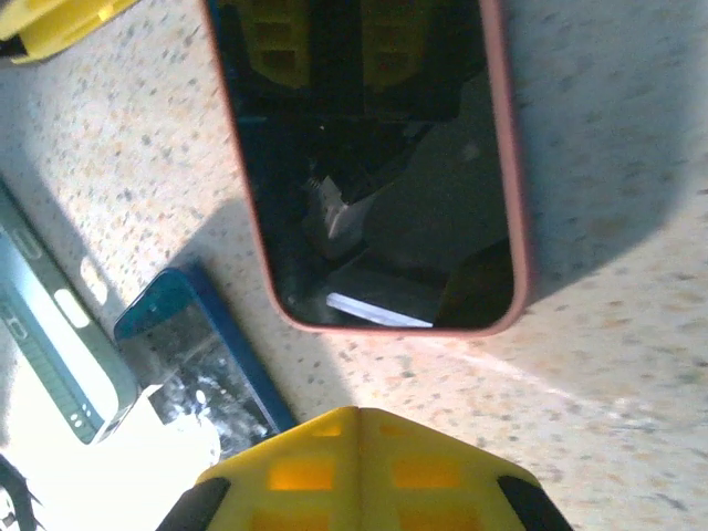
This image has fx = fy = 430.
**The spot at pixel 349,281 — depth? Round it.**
It's 5 inches away.

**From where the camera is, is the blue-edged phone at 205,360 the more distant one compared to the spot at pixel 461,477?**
Yes

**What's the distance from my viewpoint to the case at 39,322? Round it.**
Roughly 10 inches.

